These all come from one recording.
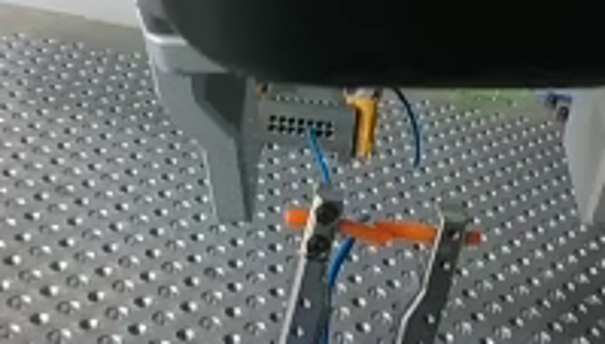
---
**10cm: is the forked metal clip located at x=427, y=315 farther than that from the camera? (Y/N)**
Y

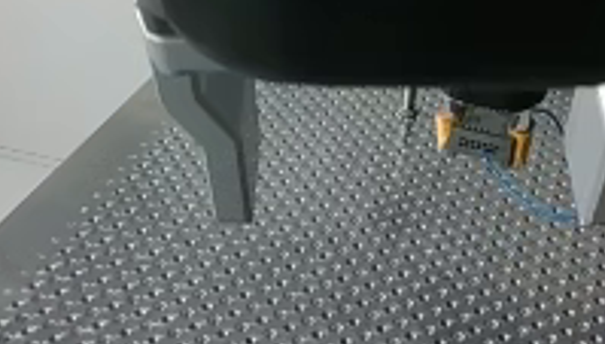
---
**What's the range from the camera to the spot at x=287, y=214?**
About 73.1cm

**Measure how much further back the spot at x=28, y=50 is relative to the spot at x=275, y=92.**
About 96.5cm

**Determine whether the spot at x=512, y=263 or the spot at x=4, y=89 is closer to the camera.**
The spot at x=512, y=263

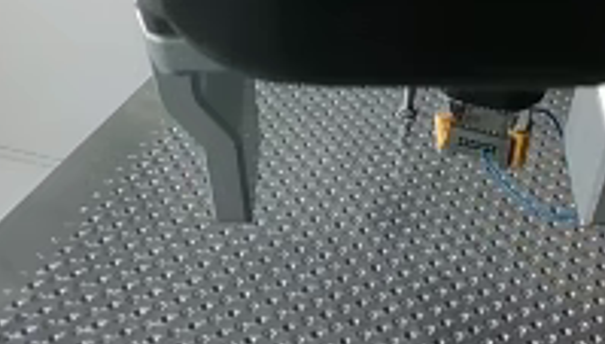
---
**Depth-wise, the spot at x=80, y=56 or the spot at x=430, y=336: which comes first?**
The spot at x=430, y=336

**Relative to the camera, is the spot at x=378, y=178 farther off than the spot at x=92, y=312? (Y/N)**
Y

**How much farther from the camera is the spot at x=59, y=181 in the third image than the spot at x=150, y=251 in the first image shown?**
30.7cm

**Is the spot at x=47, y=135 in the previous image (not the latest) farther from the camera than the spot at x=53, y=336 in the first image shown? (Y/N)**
Y

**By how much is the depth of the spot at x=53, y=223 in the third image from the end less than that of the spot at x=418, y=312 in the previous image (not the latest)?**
18.5cm

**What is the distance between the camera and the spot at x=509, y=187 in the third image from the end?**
About 59.5cm

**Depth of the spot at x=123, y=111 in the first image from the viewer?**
About 59.2cm

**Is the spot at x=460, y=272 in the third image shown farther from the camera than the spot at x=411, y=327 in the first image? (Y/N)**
Y

